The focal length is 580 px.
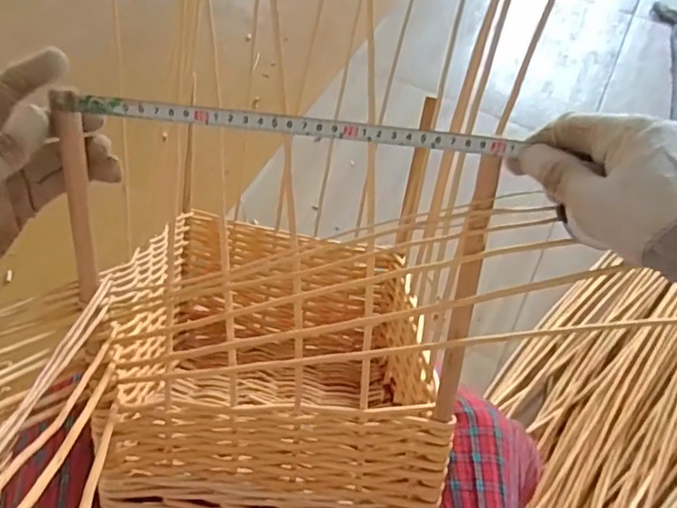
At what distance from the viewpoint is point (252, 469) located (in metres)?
0.50

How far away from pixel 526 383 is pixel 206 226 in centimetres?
59.1

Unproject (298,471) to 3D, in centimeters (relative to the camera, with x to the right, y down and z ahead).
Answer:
(-3.6, 18.9, 50.3)

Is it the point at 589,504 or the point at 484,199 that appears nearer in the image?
the point at 484,199

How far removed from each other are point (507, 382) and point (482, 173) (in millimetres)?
661

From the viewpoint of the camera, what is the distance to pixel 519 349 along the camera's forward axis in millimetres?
1057

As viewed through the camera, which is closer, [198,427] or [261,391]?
[198,427]

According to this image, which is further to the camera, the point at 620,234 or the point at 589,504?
the point at 589,504

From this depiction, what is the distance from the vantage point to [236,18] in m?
1.56

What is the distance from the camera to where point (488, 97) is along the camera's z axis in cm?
144.3

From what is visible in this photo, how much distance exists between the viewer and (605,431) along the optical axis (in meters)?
0.94

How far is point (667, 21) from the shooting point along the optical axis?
159.8 centimetres

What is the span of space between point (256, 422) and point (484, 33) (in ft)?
1.31

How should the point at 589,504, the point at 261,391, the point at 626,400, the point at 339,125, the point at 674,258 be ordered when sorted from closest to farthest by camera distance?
1. the point at 674,258
2. the point at 339,125
3. the point at 261,391
4. the point at 589,504
5. the point at 626,400

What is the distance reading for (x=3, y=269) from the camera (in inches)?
40.13

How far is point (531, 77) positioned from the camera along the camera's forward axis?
4.750 ft

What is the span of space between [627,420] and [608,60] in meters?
0.96

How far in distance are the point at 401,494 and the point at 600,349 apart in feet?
2.13

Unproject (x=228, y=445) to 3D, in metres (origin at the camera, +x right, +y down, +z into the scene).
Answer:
(-0.096, 0.165, 0.493)

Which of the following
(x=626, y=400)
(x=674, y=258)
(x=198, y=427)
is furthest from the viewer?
(x=626, y=400)

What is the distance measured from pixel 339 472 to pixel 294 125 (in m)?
0.30

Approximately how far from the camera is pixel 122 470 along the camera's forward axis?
19.36 inches

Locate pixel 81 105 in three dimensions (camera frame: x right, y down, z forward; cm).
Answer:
(-17.1, -9.8, 37.7)
